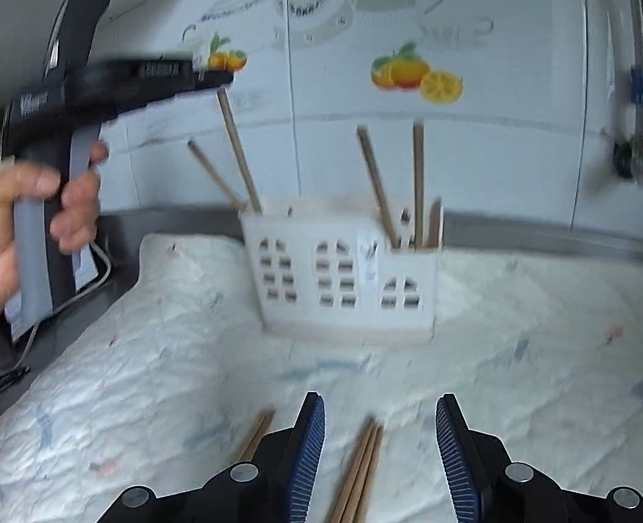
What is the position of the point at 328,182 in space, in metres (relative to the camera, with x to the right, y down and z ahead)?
(0.007, -0.098, 0.454)

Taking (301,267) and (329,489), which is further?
(301,267)

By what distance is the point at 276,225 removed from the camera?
1.145 ft

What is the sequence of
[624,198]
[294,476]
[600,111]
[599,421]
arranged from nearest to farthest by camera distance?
[294,476] → [599,421] → [600,111] → [624,198]

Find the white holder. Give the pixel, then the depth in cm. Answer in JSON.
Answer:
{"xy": [345, 278], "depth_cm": 35.3}

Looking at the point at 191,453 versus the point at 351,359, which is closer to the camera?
the point at 191,453

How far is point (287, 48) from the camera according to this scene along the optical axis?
1.305ft

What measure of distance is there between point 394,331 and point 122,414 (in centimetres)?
29.7

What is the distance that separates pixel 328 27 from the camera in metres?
0.37

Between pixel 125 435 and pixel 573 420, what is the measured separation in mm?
413

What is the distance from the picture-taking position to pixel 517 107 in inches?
12.78

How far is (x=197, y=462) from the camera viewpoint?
262mm

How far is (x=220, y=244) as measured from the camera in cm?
51.9

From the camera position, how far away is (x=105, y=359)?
40.3cm

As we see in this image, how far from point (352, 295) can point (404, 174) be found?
0.16 m

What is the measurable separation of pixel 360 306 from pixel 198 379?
184mm

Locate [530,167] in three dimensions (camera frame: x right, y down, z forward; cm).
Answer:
(21.9, -10.8, 34.6)

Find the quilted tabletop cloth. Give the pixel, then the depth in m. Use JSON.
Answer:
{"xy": [529, 414], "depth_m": 0.261}

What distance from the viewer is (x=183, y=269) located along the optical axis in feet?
1.83
